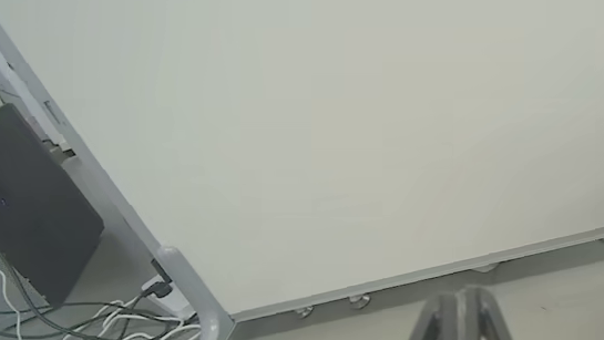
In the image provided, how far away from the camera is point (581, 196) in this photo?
2.470 ft

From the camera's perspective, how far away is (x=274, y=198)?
2.929ft

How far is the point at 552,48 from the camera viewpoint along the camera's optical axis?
676 millimetres

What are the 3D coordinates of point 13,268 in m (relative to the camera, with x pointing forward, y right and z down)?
(1.591, -0.717, 0.262)

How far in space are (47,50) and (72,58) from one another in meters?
0.033

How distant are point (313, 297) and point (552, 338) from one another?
42.9 cm

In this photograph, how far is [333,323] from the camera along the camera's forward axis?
1.007 m

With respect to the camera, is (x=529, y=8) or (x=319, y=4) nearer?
(x=529, y=8)

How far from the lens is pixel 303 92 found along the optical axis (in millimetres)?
797

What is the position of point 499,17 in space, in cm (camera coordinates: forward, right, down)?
(67.9, 24.4, -19.4)

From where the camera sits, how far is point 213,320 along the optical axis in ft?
3.357

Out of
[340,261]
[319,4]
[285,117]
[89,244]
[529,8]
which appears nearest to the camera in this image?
[529,8]

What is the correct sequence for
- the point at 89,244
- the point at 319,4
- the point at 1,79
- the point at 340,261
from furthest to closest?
the point at 1,79
the point at 89,244
the point at 340,261
the point at 319,4

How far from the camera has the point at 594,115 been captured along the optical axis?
696 mm

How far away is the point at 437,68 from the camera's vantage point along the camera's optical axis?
2.398ft

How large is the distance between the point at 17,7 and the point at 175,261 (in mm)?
417

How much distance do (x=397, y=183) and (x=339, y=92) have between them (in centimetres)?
15.7

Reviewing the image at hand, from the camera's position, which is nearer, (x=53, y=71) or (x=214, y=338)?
(x=53, y=71)

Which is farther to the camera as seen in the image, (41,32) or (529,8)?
(41,32)

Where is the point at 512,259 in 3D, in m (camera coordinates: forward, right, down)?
(0.923, 0.372, 0.157)

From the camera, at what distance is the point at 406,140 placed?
789 millimetres

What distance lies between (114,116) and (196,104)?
12.6cm

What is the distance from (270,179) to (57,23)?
33.0cm
